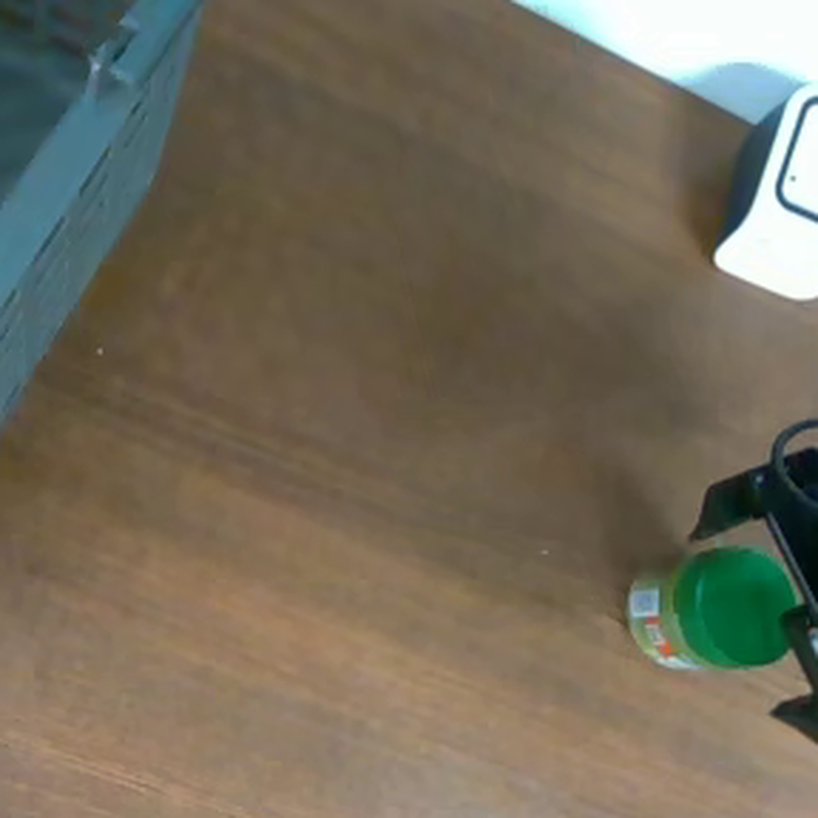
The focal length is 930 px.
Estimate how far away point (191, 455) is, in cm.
54.3
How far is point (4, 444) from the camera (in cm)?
51.8
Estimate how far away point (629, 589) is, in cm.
59.1
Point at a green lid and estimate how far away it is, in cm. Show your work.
Position in the image: (734, 595)
Edge pixels: (734, 549), (734, 666)
Apparent size = 666 - 549 = 117 px
Actual size ≈ 5.9 cm
Depth = focal length * actual size / apparent size = 930 * 5.9 / 117 = 46.9 cm
